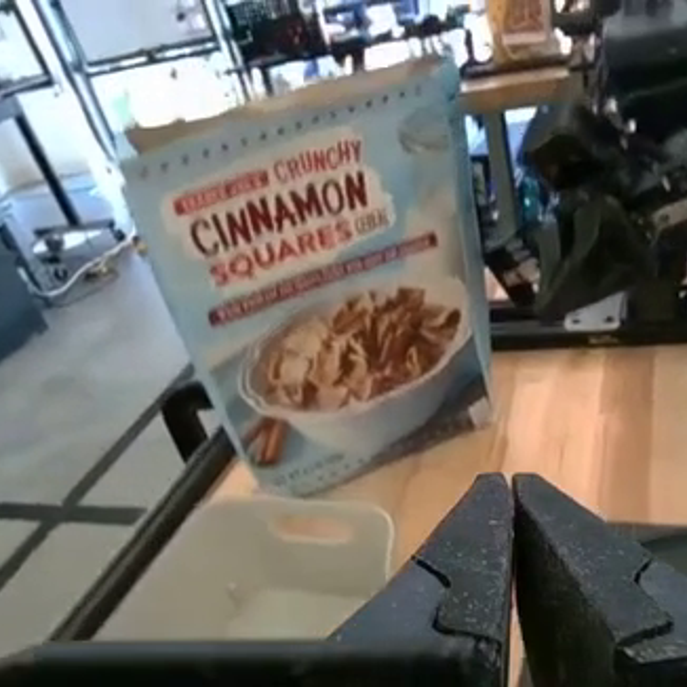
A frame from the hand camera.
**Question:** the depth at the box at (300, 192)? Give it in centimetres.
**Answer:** 42.3 centimetres

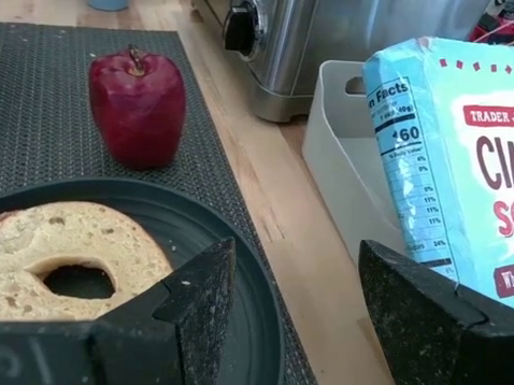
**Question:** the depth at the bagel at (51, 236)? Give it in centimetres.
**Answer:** 18.6 centimetres

